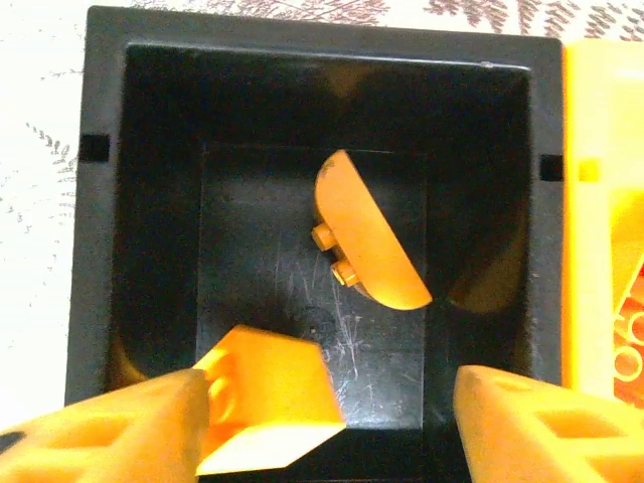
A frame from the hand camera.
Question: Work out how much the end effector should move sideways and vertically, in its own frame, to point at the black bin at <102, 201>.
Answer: Left by 5.4 cm; up by 4.1 cm.

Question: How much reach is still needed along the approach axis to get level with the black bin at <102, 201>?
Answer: ~1.6 cm.

